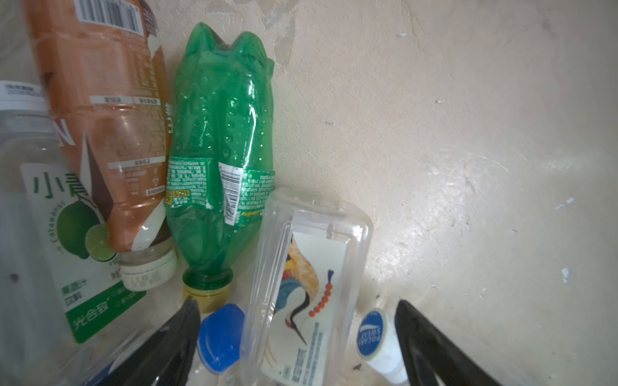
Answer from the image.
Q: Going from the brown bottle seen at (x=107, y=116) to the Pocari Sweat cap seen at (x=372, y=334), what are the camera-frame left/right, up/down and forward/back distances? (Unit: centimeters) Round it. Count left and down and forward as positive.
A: -14, 12, 2
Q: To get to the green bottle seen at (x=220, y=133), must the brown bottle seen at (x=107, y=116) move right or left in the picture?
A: right
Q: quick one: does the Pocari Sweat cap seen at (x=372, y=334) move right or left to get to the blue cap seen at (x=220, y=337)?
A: left
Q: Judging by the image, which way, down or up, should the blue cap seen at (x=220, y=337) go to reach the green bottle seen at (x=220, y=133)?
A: up
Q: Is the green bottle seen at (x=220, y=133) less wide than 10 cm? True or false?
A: true
